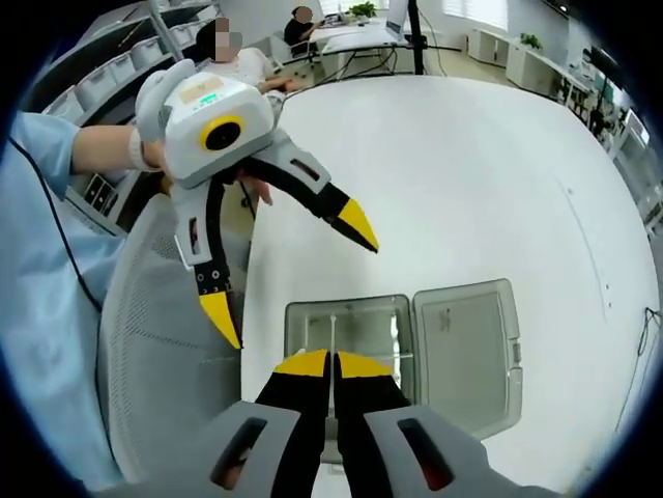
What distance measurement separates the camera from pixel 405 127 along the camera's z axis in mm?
348

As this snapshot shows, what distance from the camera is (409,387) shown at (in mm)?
164

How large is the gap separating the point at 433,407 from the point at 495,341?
8.9cm

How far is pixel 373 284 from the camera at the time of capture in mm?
240

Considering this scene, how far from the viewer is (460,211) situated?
0.254 m

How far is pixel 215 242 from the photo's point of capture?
0.473 feet

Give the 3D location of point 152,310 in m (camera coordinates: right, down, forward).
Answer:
(-0.213, 0.067, 0.189)

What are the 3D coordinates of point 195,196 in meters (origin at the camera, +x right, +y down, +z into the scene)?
(-0.099, -0.042, 0.133)

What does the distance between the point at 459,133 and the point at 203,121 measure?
1.371 ft

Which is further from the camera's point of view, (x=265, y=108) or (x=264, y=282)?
(x=264, y=282)

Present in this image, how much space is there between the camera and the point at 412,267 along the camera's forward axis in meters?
0.239

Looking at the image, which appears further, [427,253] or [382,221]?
[382,221]

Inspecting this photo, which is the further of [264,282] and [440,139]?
[440,139]

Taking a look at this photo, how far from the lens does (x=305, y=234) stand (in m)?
0.289

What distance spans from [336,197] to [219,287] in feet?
0.359

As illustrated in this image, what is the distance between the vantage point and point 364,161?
0.326m

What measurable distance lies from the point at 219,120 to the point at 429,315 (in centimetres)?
22.0
